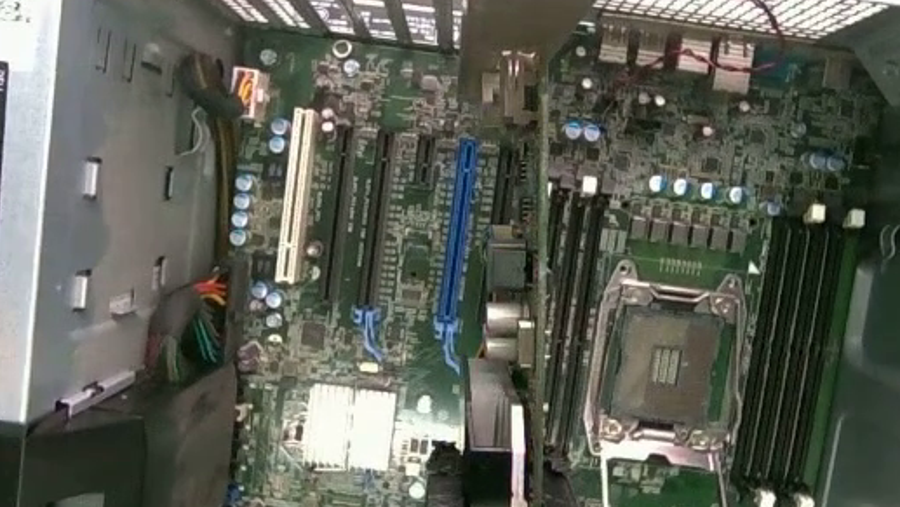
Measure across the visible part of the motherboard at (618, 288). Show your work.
Actual span ≈ 30.8 cm
Opposite edges: (250, 284), (849, 291)
Span in the image = √((849 - 250)² + (291 - 284)²) = 599 px
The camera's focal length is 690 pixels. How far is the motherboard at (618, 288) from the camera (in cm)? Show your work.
Depth = focal length · actual span / span in the image = 690 · 30.8 / 599 = 35.5 cm
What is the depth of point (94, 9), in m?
0.217
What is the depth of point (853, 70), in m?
0.324
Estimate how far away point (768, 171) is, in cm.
34.8
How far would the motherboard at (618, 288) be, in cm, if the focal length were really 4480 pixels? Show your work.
Depth = focal length · actual span / span in the image = 4480 · 30.8 / 599 = 230.4 cm
